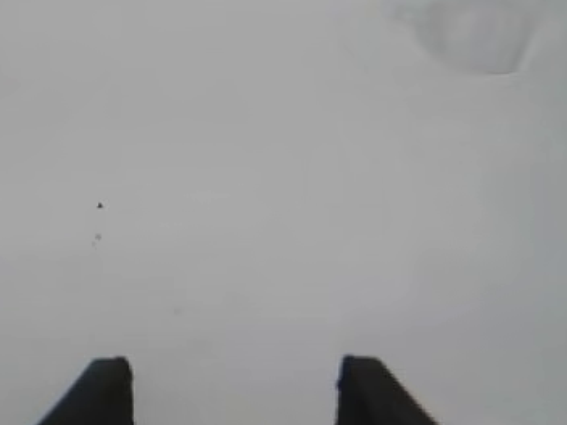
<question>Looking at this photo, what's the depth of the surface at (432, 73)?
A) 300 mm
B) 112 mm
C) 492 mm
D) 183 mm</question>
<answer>C</answer>
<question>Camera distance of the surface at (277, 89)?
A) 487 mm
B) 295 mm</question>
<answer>A</answer>
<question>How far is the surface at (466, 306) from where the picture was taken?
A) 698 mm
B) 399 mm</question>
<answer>B</answer>
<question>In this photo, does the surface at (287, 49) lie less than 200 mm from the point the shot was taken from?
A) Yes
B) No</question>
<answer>B</answer>
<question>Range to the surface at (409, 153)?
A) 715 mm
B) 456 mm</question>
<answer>B</answer>
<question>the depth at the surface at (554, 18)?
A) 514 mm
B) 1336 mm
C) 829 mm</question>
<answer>A</answer>
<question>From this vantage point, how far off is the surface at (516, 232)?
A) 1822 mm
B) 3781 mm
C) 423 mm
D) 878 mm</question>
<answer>C</answer>
